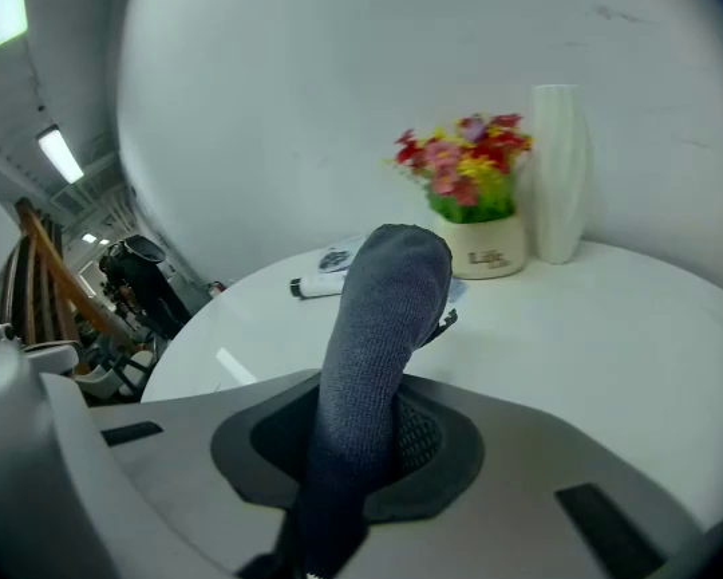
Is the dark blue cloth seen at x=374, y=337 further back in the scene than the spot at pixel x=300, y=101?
no
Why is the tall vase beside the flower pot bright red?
The tall vase beside the flower pot is actually white, not red.
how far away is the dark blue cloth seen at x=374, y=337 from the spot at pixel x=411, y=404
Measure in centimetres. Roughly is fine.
Close to 3 cm.
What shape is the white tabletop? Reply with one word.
Round
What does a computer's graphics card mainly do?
A graphics card mainly processes and renders images for the display.
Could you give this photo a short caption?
A gripper holds a dark fabric item over a white table with a pot of colorful flowers.
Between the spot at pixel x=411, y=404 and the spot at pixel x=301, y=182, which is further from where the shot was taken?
The spot at pixel x=301, y=182 sits farther back.
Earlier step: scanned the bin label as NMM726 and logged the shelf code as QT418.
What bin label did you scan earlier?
The bin label I scanned was NMM726.
